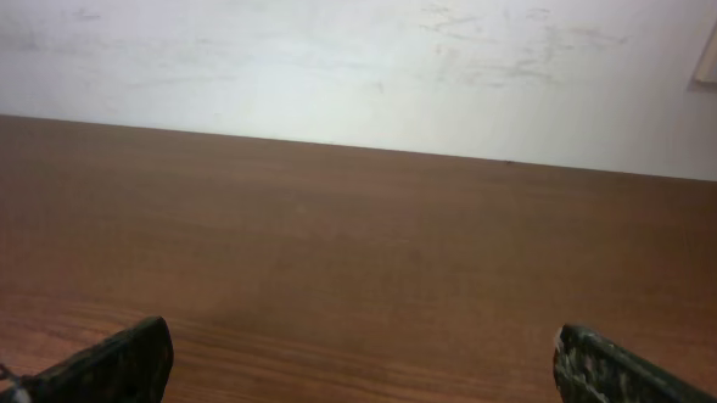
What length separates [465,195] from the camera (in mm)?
513

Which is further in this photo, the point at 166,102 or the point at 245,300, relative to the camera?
the point at 166,102

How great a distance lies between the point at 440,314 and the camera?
0.333 metres

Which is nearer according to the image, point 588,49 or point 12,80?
point 588,49

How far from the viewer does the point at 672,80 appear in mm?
519

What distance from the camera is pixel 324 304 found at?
0.339 metres

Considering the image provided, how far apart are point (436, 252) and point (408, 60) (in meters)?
0.299

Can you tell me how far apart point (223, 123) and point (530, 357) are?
1.847 ft

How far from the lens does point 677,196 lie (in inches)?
20.82

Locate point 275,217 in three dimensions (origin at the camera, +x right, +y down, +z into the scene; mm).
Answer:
(-94, 18, 454)

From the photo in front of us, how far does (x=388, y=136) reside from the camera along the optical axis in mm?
624

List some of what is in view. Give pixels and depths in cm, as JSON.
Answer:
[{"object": "white wall", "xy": [345, 50], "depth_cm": 56.9}]

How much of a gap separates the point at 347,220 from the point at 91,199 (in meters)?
0.309

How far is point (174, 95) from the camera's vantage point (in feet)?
2.122

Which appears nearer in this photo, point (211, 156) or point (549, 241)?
point (549, 241)

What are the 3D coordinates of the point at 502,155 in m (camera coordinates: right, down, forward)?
(0.224, -0.072, 0.609)

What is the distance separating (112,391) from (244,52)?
1.945 ft

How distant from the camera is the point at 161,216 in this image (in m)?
0.449
